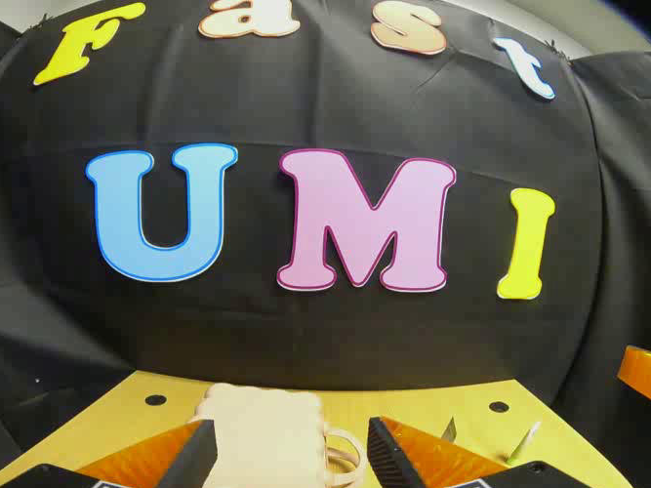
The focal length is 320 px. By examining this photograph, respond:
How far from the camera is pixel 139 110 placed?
54.7cm

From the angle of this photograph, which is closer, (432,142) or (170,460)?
(170,460)

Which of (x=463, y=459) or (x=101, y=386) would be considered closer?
(x=463, y=459)

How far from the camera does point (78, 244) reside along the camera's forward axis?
22.11 inches

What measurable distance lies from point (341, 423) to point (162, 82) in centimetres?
93.4

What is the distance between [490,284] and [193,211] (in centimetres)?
66.9

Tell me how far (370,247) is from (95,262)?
0.606 meters

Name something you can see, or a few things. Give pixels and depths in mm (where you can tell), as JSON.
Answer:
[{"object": "pale pink suitcase", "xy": [264, 459]}, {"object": "small whitish tube", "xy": [525, 441], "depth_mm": 339}]

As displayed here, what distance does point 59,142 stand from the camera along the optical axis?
522 millimetres

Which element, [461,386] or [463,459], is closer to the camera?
[463,459]

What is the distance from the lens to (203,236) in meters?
0.584

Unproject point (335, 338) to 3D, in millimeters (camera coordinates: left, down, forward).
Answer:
(-23, 229, 656)

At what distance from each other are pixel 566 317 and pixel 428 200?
604mm

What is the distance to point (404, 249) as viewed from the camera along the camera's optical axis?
628 mm

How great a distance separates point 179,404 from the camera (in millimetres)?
562

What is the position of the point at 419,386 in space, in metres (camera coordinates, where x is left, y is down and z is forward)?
(-0.243, 0.393, 0.692)

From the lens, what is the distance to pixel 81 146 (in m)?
0.532

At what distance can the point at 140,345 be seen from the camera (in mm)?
632
